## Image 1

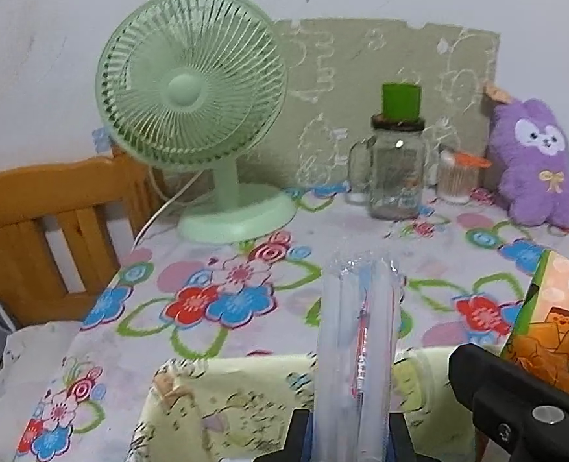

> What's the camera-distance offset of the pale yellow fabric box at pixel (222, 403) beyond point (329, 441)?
Estimated 4.2 inches.
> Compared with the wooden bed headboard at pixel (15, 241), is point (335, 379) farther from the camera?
nope
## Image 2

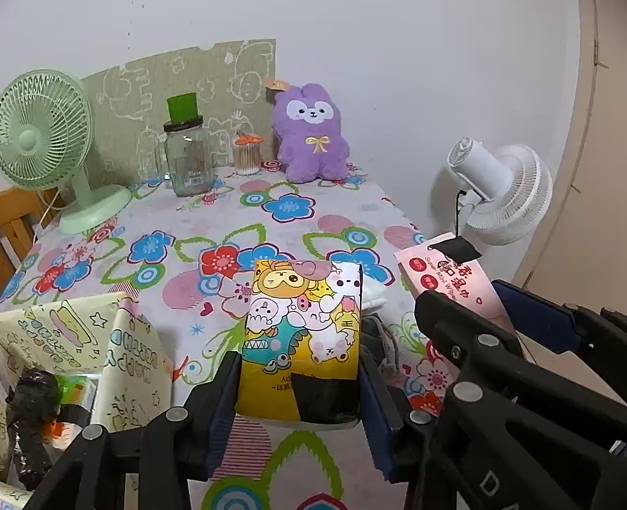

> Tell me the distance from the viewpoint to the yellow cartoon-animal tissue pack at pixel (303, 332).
The camera is 4.5 inches from the yellow cartoon-animal tissue pack at pixel (303, 332).
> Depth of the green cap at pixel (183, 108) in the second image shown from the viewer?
Looks like 16.5 inches.
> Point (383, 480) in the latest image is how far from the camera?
Estimated at 6.4 inches.
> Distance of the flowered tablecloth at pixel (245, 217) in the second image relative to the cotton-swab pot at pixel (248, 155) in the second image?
Close to 7.2 inches.
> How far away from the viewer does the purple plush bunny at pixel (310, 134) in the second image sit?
About 20.2 inches from the camera.
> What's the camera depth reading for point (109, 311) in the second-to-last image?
Close to 16.7 inches.
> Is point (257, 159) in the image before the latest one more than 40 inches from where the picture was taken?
nope
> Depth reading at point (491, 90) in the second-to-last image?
Maybe 22.3 inches.
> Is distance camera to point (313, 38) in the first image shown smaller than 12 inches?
nope
